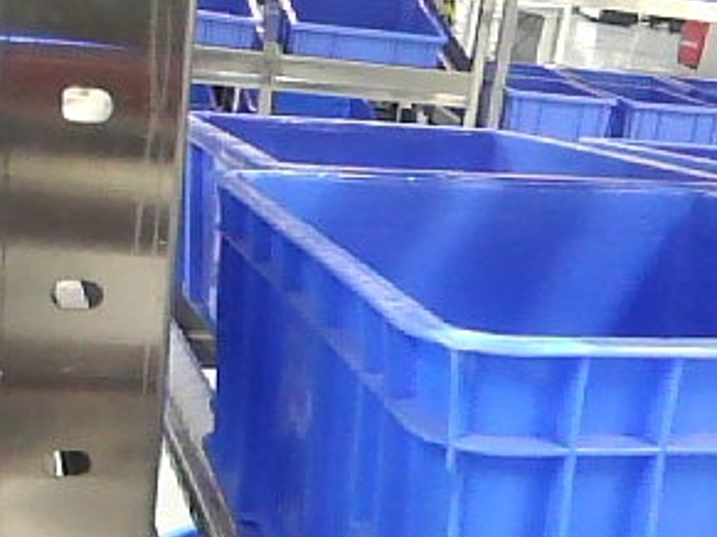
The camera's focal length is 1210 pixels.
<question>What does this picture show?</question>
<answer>It shows blue bins on metal racks, with an upright metal post with holes in it on the left and more bins in the background.</answer>
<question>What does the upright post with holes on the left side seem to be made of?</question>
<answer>It seems to be made of shiny metal.</answer>
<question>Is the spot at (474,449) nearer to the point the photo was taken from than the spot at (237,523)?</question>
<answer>yes</answer>
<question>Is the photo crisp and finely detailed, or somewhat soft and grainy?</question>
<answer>It is somewhat soft and grainy.</answer>
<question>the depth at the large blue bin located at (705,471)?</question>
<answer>33.3 cm</answer>
